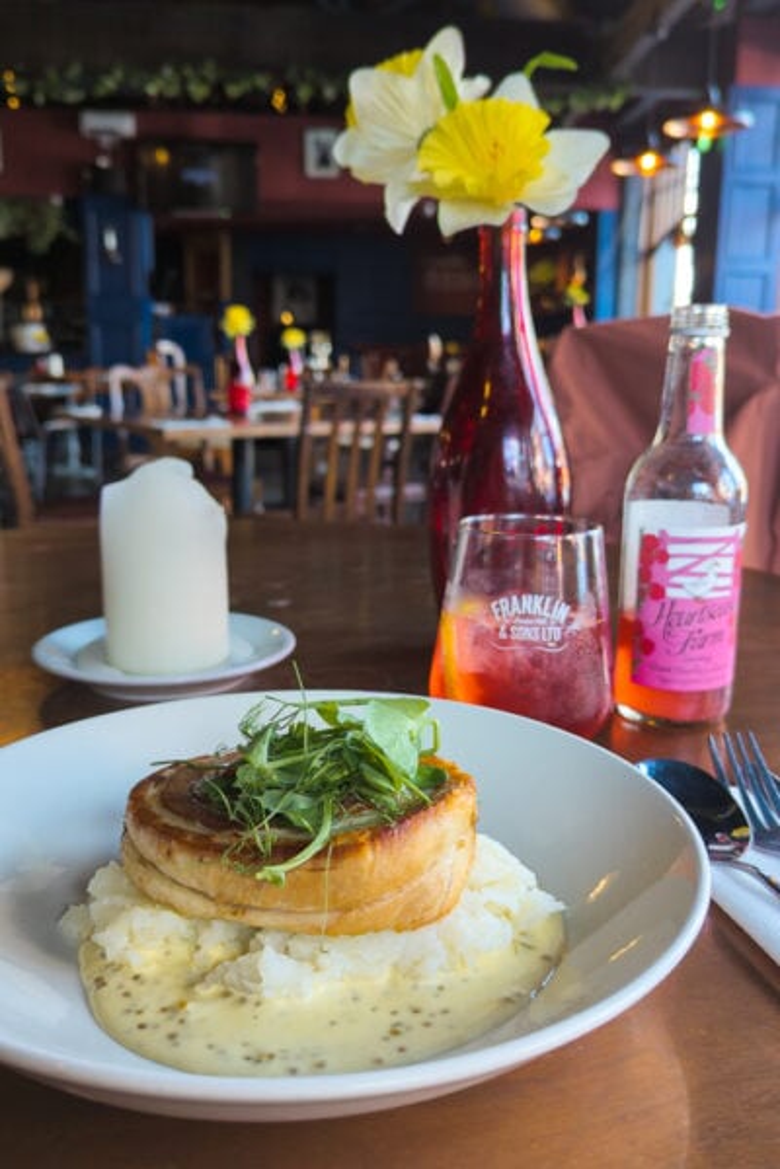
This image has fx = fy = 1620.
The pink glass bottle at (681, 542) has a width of 2.3 in.
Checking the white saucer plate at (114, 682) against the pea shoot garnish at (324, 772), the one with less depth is the pea shoot garnish.
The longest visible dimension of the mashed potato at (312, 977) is 6.2 in.
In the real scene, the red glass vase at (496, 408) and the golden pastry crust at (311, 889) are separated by 16.3 in, point to point.
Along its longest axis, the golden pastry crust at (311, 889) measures 4.7 in.
